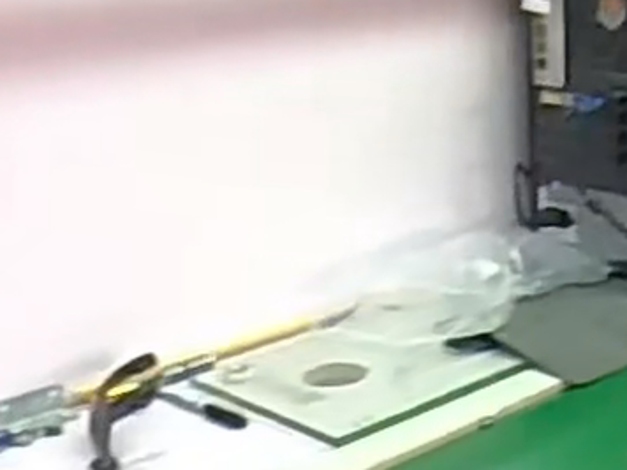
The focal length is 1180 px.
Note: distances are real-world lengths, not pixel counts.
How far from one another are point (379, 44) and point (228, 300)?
295 mm

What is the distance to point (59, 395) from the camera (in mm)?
1073

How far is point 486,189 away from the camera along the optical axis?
1330 millimetres

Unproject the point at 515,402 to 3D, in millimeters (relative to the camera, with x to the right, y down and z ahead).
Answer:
(168, 141, 990)

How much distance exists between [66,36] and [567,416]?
519 millimetres

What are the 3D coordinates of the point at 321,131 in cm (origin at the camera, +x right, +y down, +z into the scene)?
(1.1, -10.1, 120.6)

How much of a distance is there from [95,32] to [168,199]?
153 mm

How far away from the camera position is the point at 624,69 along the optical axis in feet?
3.894

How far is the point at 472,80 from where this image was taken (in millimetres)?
1296

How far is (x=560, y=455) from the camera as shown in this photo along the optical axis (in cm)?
87.5

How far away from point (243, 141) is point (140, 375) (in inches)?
9.63

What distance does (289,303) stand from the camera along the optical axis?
47.51 inches

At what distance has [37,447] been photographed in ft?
3.235

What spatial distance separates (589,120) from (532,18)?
0.123 metres

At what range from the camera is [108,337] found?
110.5 centimetres

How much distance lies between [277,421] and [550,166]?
0.469 metres

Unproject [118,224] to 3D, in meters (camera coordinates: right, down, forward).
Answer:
(-0.163, -0.007, 1.107)

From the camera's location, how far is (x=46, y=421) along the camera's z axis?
40.81 inches
